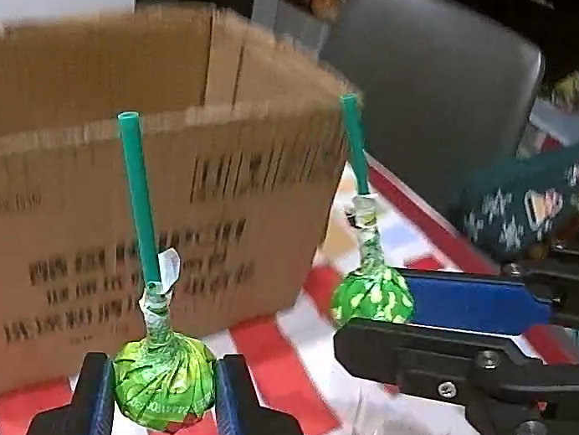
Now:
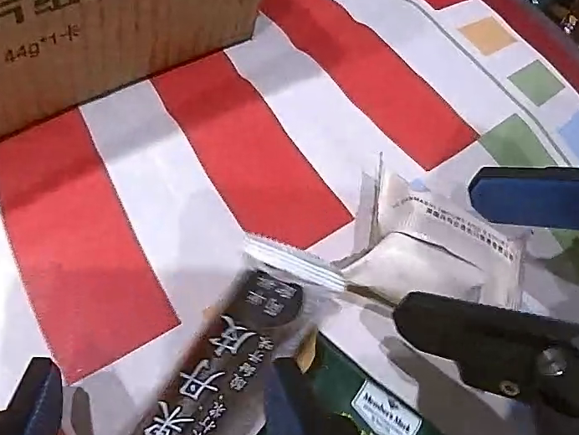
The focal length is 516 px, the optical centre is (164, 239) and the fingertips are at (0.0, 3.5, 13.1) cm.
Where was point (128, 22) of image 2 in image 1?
[225, 302]
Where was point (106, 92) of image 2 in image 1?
[202, 336]
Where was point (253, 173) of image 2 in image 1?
[285, 396]
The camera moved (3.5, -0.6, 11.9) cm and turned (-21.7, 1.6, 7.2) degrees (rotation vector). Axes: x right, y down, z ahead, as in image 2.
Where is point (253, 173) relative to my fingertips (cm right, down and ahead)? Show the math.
Same point in image 1: (285, 396)
Lens distortion: too large to triangulate
Estimated depth ≈ 16.9 cm
Right of the camera = (x − centre x) × depth / focal length = (253 − 164) × 16.9 / 516 = 2.9 cm
Down from the camera = (y − centre y) × depth / focal length = (173 − 239) × 16.9 / 516 = -2.2 cm
From the fingertips = (right, down, depth) − fingertips = (2.9, -2.2, 16.9) − (0.0, 3.5, 13.1) = (2.9, -5.7, 3.8) cm
If I closed now, would that point be between the fingertips? no
